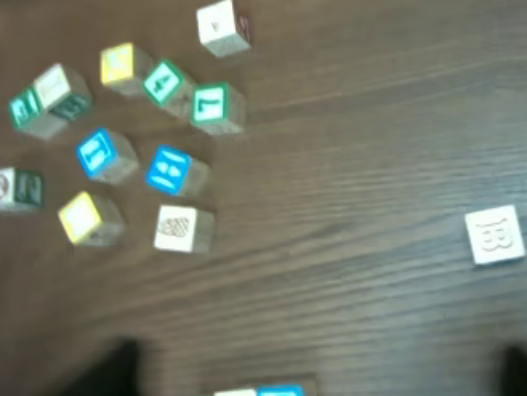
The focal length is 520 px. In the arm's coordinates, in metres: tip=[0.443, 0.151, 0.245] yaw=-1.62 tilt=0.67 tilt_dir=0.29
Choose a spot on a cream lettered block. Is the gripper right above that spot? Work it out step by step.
Cream lettered block: pixel (225, 37)
Where the gripper would land: (439, 304)
Offset right in the picture ~ -0.154 m
Offset up in the picture ~ 0.197 m
Picture right, in the arm's axes = (cos(yaw), sin(yaw)) = (cos(-1.62), sin(-1.62)) = (-0.049, -0.999)
Picture up, in the arm's axes = (-sin(yaw), cos(yaw)) = (0.999, -0.049)
Move = offset right * picture right + offset up * picture up = -0.154 * (-0.049, -0.999) + 0.197 * (0.999, -0.049) = (0.204, 0.144) m
Goal = tip + move = (0.443, 0.151) + (0.204, 0.144) = (0.647, 0.295) m
Distance to move = sqrt(0.204**2 + 0.144**2) = 0.250 m
Lined up (within 0.02 m)? 0.250 >= 0.02, so no
